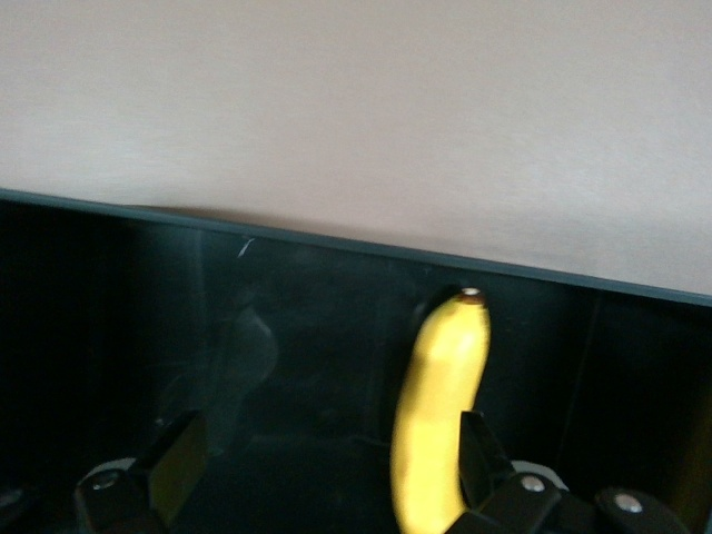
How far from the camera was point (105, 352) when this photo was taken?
0.867ft

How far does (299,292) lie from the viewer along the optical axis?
10.15 inches

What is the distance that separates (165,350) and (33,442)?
0.253 feet

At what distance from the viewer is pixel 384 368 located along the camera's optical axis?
0.266 m

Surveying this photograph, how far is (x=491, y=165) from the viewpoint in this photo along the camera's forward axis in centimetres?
24.6

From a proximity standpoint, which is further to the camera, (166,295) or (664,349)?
(166,295)

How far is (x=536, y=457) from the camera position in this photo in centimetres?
27.6

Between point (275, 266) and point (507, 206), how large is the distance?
140 millimetres

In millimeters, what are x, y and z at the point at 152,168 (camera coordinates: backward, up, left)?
(-247, 60, 119)

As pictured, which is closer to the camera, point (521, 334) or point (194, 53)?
point (194, 53)

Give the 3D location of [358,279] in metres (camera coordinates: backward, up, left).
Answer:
(-0.256, -0.005, 0.000)

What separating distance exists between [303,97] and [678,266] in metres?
0.241

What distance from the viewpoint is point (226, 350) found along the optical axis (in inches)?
10.41

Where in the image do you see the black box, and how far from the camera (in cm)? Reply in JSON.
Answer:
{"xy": [223, 334], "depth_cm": 26.3}

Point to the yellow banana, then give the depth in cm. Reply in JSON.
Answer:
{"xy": [439, 411], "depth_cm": 22.8}

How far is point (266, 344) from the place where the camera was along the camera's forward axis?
26.4 cm

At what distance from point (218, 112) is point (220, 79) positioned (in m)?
0.018

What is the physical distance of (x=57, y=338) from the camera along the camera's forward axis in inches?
9.14

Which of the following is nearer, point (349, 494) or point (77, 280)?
point (77, 280)

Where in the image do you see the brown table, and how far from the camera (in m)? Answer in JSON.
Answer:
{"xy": [356, 122], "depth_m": 0.242}
